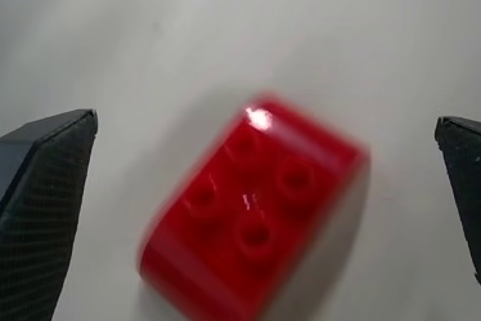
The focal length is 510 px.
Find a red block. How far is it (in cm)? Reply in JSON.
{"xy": [224, 245], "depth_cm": 12.1}
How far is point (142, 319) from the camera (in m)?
0.13
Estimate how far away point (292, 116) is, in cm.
13.9
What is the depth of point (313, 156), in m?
0.13
